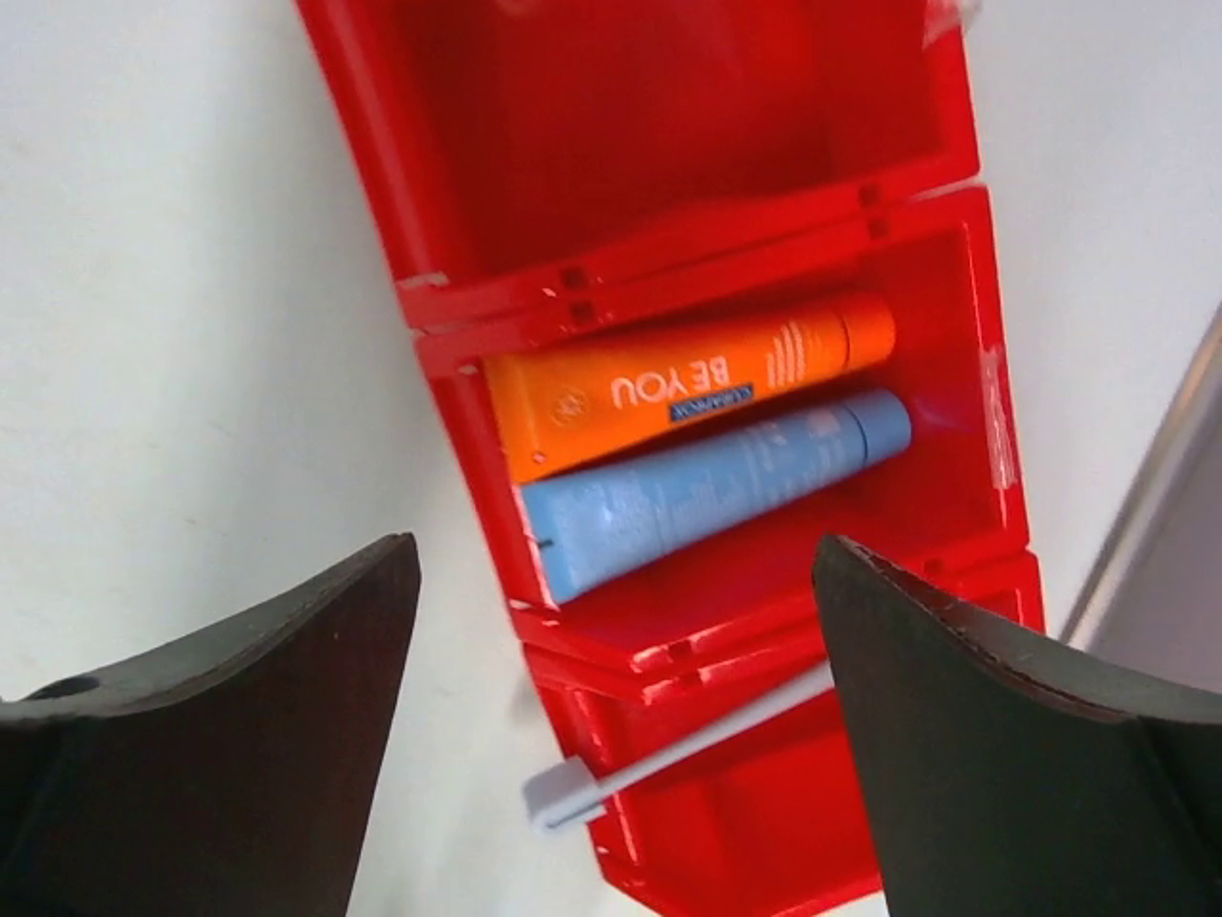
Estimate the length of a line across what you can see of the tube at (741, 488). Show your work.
True size ~ 14.7 cm
Edge pixels: (540, 546), (909, 440)
Size in the image = sqrt((909 - 540)**2 + (546 - 440)**2) = 384 px
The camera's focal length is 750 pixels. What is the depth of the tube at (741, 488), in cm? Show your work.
Distance from the camera = focal length * true size / size in the image = 750 * 14.7 / 384 = 28.7 cm
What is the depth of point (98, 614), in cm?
29.4
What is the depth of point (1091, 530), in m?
0.345
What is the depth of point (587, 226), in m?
0.275
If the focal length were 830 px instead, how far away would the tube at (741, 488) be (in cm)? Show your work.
Distance from the camera = focal length * true size / size in the image = 830 * 14.7 / 384 = 31.8 cm
